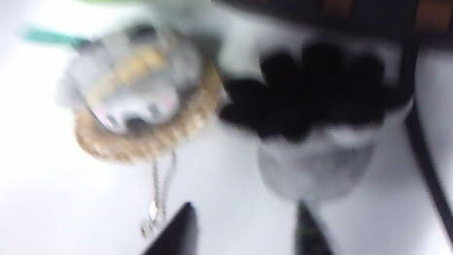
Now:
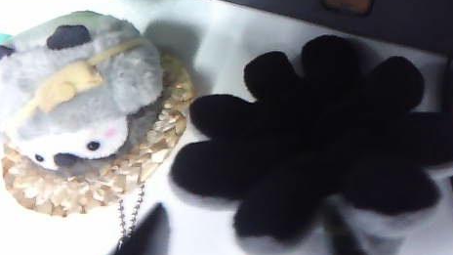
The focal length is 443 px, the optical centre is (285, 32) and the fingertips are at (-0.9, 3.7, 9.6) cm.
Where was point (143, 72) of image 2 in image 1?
[192, 58]
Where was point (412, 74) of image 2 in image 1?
[376, 66]
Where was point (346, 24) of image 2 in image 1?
[334, 23]
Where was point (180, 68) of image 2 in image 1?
[209, 64]
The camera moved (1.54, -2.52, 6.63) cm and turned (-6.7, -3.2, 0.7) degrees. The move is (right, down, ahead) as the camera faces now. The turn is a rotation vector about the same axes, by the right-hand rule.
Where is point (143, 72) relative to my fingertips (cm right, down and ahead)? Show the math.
Same point in image 1: (192, 58)
Lens distortion: small
Without the rotation = (192, 58) rotated by (6.7, 3.2, -0.7) degrees = (218, 7)
Disparity in x = 218 - 143 = 75 px
Pixels from centre = 218 - 285 = -67 px
Depth = (focal length * move right - pixels from centre * move ahead) / disparity = (443 * 1.54 - (-67) * 6.63) / 75 = (682.22 - (-444.21)) / 75 = 1126.43 / 75 = 15.0 cm
Right of the camera = (x - centre x) * depth / focal length = (143 - 285) * 15.0 / 443 = -4.8 cm
Down from the camera = (y - centre y) * depth / focal length = (72 - 32) * 15.0 / 443 = 1.4 cm
From the fingertips = (right, down, depth) - fingertips = (-4.8, 1.4, 15.0) - (-0.9, 3.7, 9.6) = (-3.9, -2.3, 5.4) cm
Would the fingertips close on that exact spot? no
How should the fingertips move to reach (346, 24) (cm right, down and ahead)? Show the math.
Same point in image 1: (334, 23)
Lens distortion: small
Without the rotation = (334, 23) rotated by (6.7, 3.2, -0.7) degrees = (359, -30)
Disparity in y = -30 - 24 = -54 px
Pixels from centre = -30 - 32 = -62 px
Depth = (focal length * move down - pixels from centre * move ahead) / disparity = (443 * (-2.52) - (-62) * 6.63) / (-54) = (-1116.36 - (-411.06)) / (-54) = -705.3 / (-54) = 13.1 cm
Right of the camera = (x - centre x) * depth / focal length = (346 - 285) * 13.1 / 443 = 1.8 cm
Down from the camera = (y - centre y) * depth / focal length = (24 - 32) * 13.1 / 443 = -0.2 cm
From the fingertips = (right, down, depth) - fingertips = (1.8, -0.2, 13.1) - (-0.9, 3.7, 9.6) = (2.7, -3.9, 3.5) cm
Would the fingertips close on that exact spot? no
